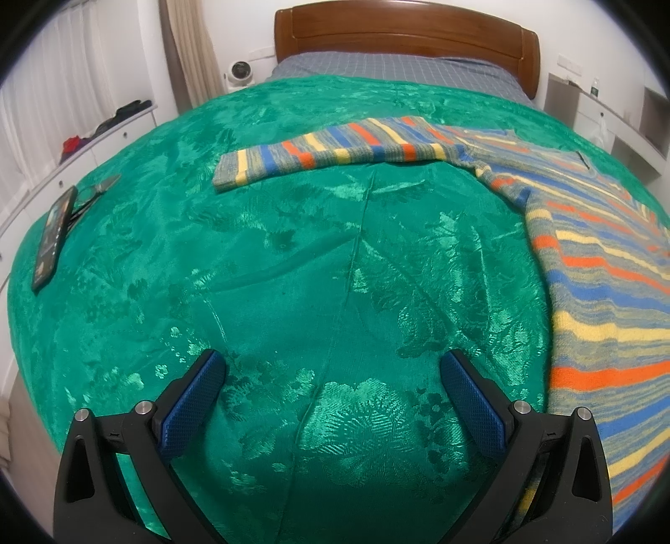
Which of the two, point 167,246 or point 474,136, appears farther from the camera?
point 474,136

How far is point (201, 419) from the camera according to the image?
7.3 centimetres

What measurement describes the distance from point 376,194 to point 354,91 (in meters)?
0.51

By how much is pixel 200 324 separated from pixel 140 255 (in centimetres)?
8.6

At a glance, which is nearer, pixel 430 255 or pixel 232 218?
pixel 430 255

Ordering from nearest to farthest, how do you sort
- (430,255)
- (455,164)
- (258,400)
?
1. (258,400)
2. (430,255)
3. (455,164)

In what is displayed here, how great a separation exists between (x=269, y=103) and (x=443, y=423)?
567 mm

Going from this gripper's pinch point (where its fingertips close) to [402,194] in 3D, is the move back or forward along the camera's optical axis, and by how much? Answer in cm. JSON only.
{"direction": "forward", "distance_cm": 3.3}

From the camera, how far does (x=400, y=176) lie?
179mm

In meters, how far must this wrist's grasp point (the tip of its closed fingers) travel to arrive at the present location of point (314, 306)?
0.03

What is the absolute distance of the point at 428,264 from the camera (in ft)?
0.40

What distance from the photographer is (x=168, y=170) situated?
0.24 meters

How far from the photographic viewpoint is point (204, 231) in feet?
0.50

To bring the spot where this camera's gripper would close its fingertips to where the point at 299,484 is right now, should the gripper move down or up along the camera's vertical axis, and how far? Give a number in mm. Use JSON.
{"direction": "down", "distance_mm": 35}

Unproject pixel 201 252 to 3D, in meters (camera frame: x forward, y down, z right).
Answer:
(0.140, -0.014, -0.076)

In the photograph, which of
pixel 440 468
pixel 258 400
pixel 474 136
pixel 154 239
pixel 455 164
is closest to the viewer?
pixel 440 468

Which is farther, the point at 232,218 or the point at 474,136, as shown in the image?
the point at 474,136

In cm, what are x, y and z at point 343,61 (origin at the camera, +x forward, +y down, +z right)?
(105.5, -118.0, 7.3)

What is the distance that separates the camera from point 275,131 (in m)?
0.28

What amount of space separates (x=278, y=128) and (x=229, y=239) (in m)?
0.22

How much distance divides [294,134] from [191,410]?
28.3 cm

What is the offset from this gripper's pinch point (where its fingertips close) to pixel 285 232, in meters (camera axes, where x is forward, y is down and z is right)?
(0.015, -0.060, -0.025)

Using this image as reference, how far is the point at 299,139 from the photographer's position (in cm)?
23.3

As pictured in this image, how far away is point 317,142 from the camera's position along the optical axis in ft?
0.71

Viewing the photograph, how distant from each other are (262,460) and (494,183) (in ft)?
0.73

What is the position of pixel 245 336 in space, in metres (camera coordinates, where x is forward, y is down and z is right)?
(0.103, 0.025, -0.036)

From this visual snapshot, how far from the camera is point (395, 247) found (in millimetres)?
131
